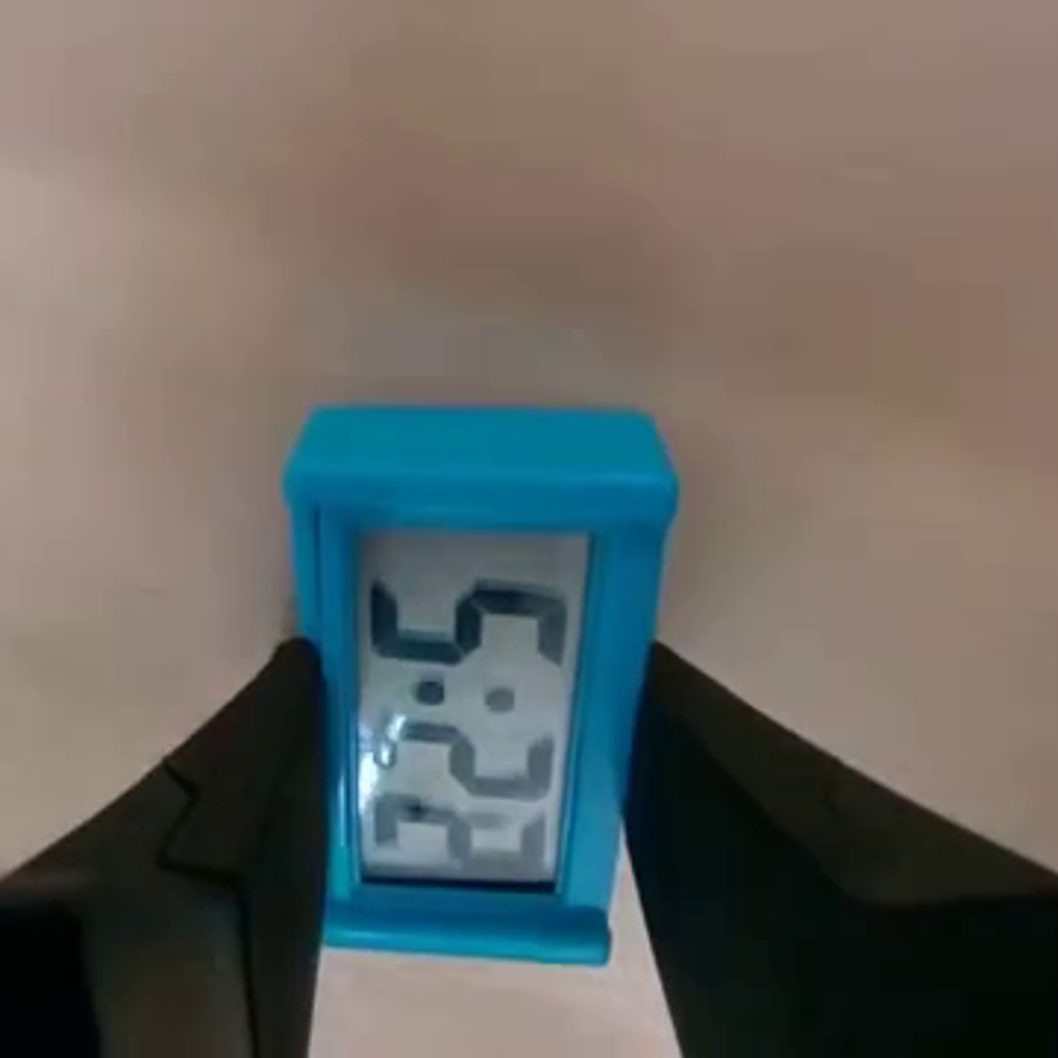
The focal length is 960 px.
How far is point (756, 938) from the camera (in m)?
0.07
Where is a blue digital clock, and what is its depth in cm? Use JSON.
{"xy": [477, 512], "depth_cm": 9.3}
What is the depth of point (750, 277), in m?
0.09
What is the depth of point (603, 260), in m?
0.09
